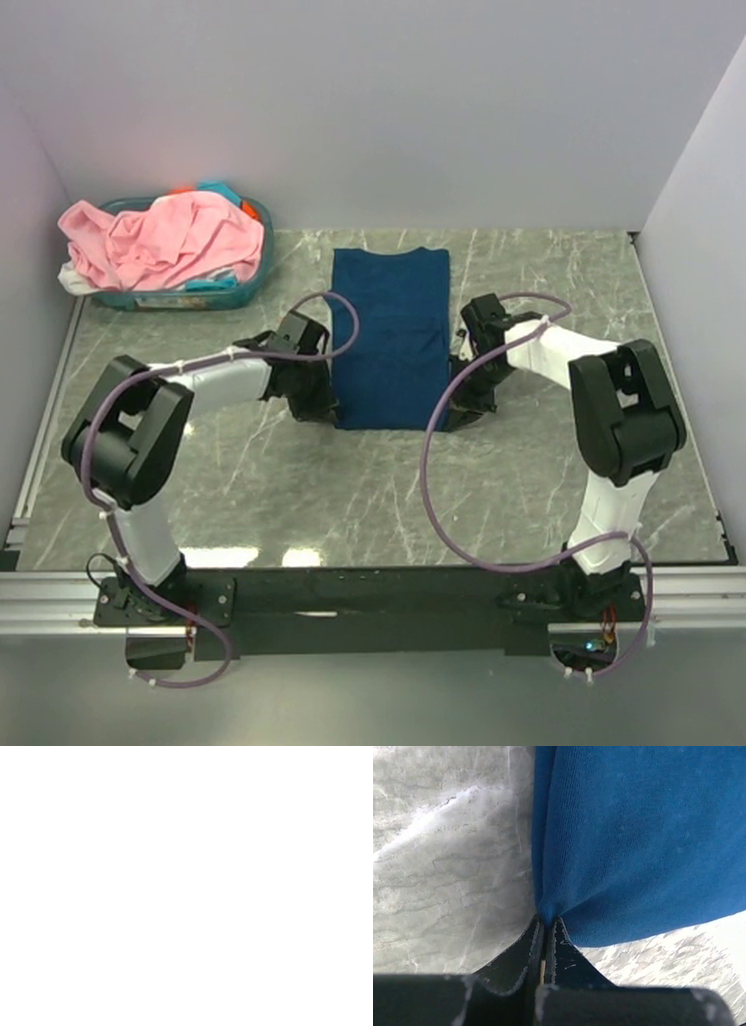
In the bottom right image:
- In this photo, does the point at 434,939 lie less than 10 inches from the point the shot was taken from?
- Yes
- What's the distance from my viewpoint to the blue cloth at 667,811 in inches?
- 5.6 inches
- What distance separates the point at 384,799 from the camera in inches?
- 3.9 inches
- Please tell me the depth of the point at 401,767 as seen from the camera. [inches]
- 3.7 inches
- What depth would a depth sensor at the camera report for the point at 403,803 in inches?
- 4.0 inches
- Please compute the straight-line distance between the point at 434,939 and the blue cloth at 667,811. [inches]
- 4.6 inches
